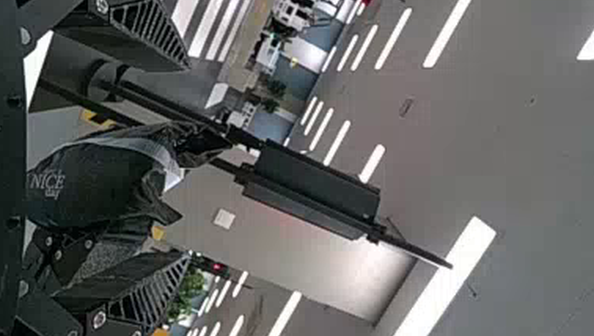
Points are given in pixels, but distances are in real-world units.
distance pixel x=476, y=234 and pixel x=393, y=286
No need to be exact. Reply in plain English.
Around 0.8 meters, point to point.
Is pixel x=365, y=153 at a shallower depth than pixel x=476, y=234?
No.
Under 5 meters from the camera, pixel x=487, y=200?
Yes.
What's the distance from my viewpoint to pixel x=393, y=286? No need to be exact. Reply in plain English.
Close to 2.7 meters.
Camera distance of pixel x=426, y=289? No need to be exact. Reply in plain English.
The camera is 2.4 meters from pixel x=426, y=289.
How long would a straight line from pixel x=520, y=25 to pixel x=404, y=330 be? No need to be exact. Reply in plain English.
The distance is about 2.6 meters.
